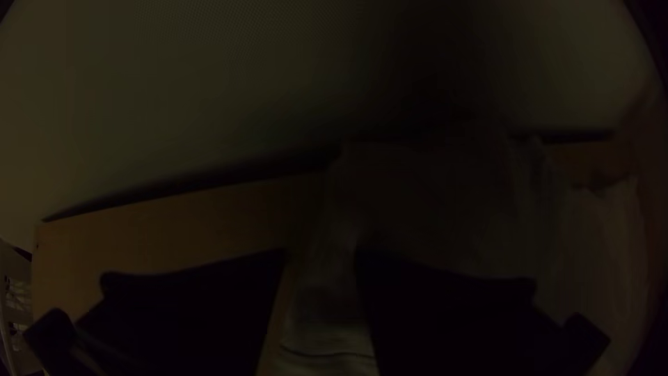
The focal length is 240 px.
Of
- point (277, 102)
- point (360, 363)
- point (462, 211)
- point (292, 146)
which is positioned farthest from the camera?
point (292, 146)

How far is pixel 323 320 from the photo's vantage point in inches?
3.39

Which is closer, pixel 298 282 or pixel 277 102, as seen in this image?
pixel 298 282

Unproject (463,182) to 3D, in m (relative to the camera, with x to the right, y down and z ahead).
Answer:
(0.075, -0.004, 0.109)

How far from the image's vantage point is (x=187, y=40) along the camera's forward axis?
0.084 meters

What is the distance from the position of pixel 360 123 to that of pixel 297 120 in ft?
0.134

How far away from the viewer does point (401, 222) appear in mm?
102

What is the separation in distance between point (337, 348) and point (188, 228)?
116 mm

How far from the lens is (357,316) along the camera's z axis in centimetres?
8.6

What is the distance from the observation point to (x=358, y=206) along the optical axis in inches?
4.13

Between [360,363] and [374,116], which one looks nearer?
[360,363]

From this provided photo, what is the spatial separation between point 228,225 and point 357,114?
10.5 centimetres

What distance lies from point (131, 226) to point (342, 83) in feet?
0.598

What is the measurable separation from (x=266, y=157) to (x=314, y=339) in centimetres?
12.0

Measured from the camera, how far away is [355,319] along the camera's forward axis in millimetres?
86

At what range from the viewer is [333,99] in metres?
0.133

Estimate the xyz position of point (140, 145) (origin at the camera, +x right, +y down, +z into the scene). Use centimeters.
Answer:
(-12.2, -3.1, 12.9)

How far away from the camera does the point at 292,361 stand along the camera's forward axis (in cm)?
7.9

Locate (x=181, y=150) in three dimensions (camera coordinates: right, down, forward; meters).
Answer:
(-0.092, -0.027, 0.142)

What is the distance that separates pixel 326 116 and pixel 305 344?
0.123m

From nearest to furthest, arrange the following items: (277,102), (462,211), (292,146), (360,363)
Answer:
(360,363) → (462,211) → (277,102) → (292,146)

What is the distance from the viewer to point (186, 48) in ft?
0.285

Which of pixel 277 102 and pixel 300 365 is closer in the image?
pixel 300 365
